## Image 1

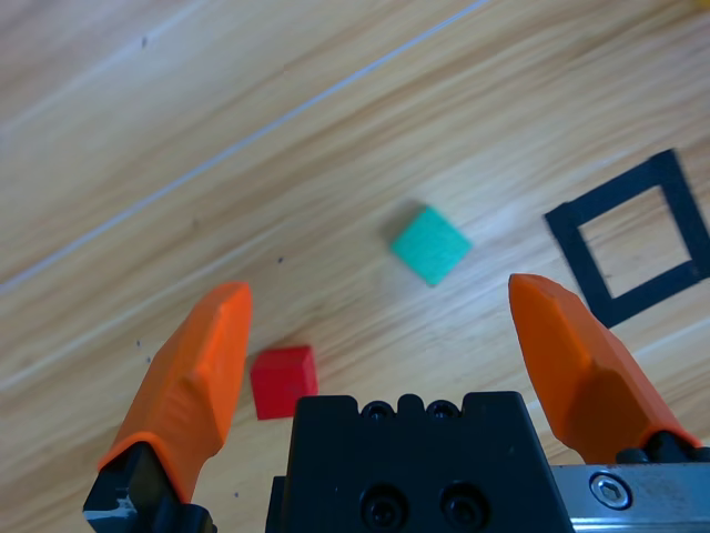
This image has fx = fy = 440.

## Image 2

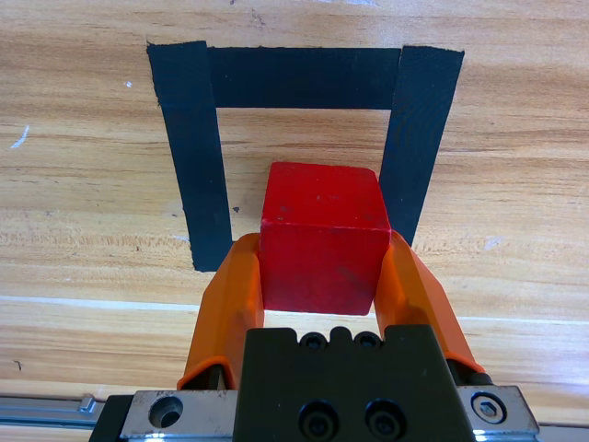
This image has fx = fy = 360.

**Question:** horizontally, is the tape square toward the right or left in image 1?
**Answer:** Right

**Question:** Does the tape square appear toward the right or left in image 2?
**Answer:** Left

